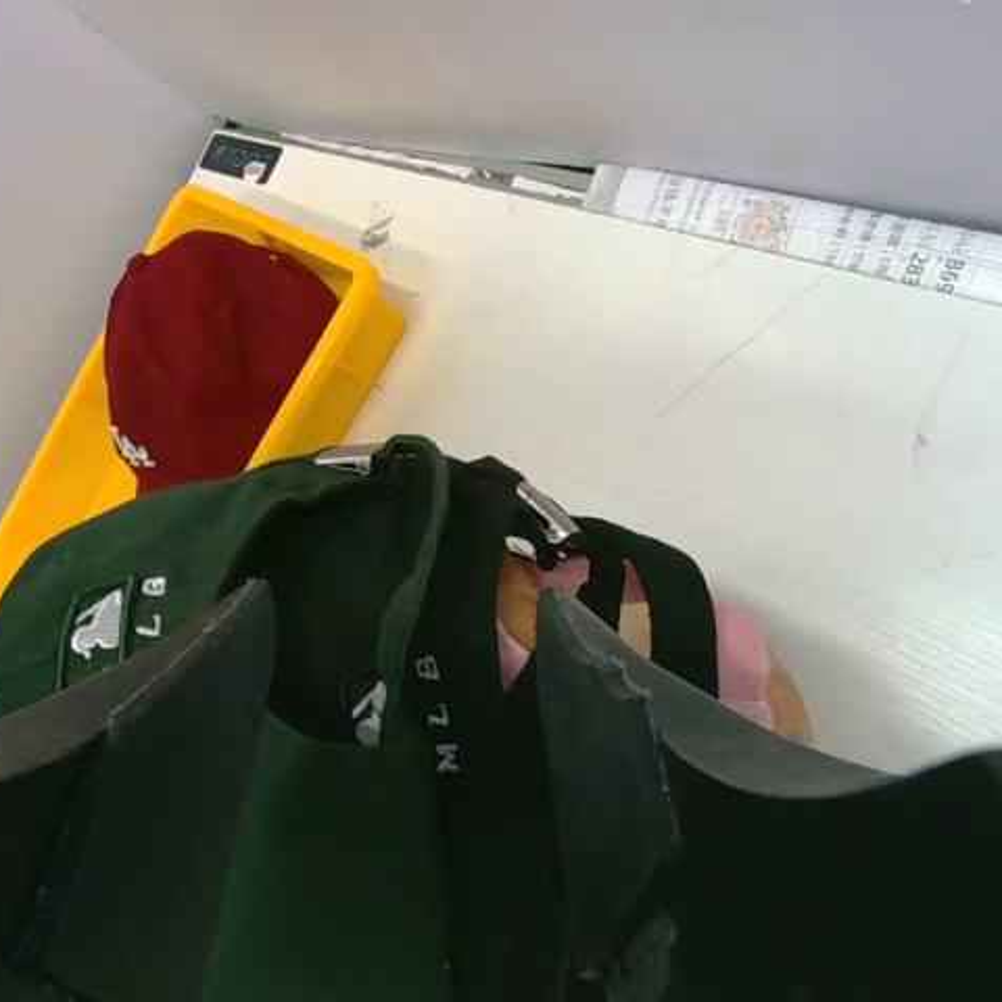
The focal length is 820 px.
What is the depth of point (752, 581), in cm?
37.8
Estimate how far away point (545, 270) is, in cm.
49.1
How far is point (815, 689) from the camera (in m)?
0.352
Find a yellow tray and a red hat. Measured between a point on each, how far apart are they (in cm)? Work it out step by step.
Yellow tray: pixel (76, 479), depth ≈ 66.7 cm
Red hat: pixel (216, 318), depth ≈ 53.3 cm
Difference across the image ≈ 18.1 cm
Depth difference = 66.7 − 53.3 = 13.4 cm
Straight-line distance = √(difference across the image² + depth difference²) = √(18.1² + 13.4²) = 22.5 cm
